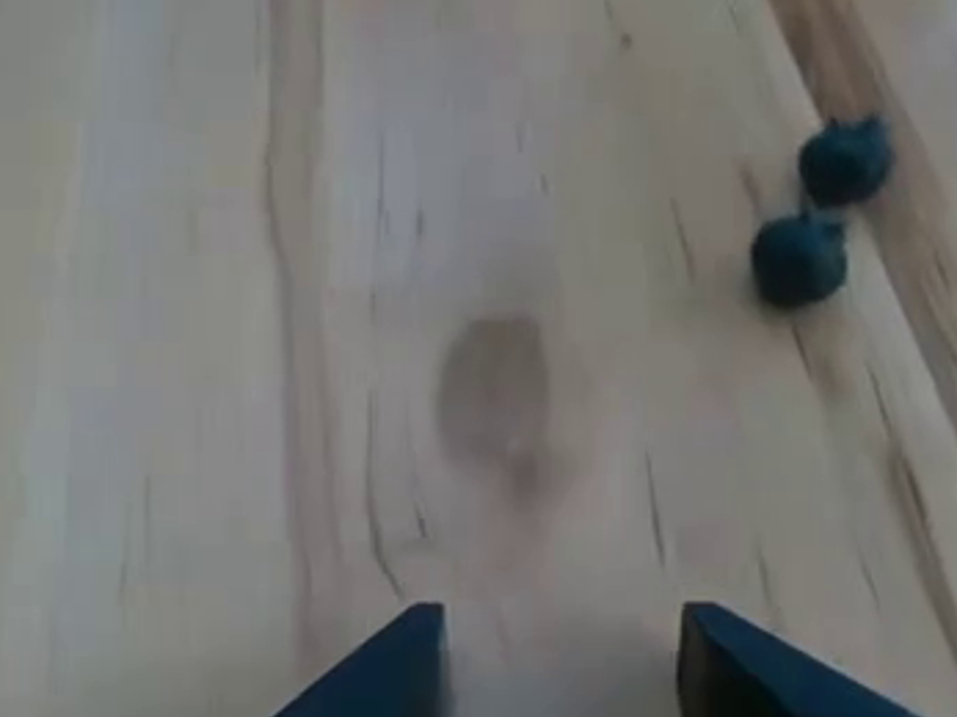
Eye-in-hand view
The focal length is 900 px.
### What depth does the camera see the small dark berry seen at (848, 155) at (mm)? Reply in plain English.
The small dark berry seen at (848, 155) has a depth from the camera of 142 millimeters.

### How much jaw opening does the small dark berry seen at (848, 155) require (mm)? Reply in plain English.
Measured across, the small dark berry seen at (848, 155) comes to 14 millimeters.

